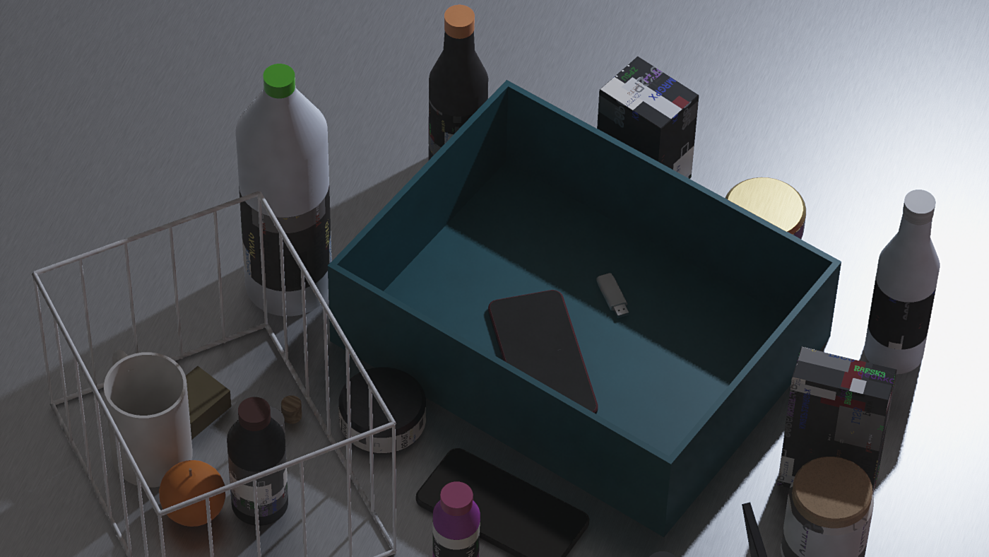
<question>Along the viewing direction, how far away is point [540, 450]?</question>
<answer>3.36 metres</answer>
<question>Along the viewing direction, how far away is the jar at [828, 510]?</question>
<answer>3.21 metres</answer>
<question>Along the viewing direction, how far away is point [233, 336]?</question>
<answer>3.46 metres</answer>
<question>Along the viewing direction, how far away is the bottle at [904, 289]?</question>
<answer>3.35 metres</answer>
<question>Along the viewing direction, how far away is point [106, 505]?</question>
<answer>3.33 metres</answer>
